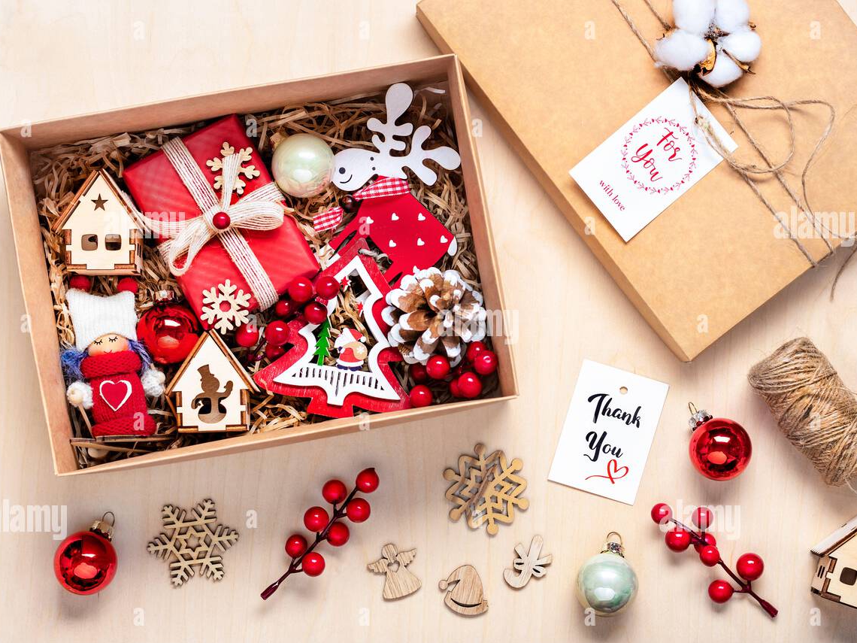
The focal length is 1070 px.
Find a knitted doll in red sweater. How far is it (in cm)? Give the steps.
Location: (110, 366)
Endpoints: (92, 295), (127, 435)
Apparent size = √((127 - 92)² + (435 - 295)²) = 144 px
Physical size ≈ 8.5 cm
Distance = focal length · physical size / apparent size = 1070 · 8.5 / 144 = 63.2 cm
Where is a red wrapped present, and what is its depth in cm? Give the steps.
Location: (219, 222)
Endpoints: (176, 140), (266, 308)
Apparent size = √((266 - 176)² + (308 - 140)²) = 191 px
Physical size ≈ 11.6 cm
Distance = focal length · physical size / apparent size = 1070 · 11.6 / 191 = 65.0 cm
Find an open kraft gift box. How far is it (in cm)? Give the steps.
Location: (195, 113)
Endpoints: (24, 289), (477, 180)
Apparent size = √((477 - 24)² + (289 - 180)²) = 466 px
Physical size ≈ 27.3 cm
Distance = focal length · physical size / apparent size = 1070 · 27.3 / 466 = 62.7 cm
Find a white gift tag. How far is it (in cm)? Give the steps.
Location: (650, 162)
Endpoints: (599, 208), (705, 109)
Apparent size = √((705 - 599)² + (208 - 109)²) = 145 px
Physical size ≈ 9.0 cm
Distance = focal length · physical size / apparent size = 1070 · 9.0 / 145 = 66.4 cm
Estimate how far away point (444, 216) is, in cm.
67.8
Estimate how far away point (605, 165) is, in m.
0.664
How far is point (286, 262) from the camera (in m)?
0.656
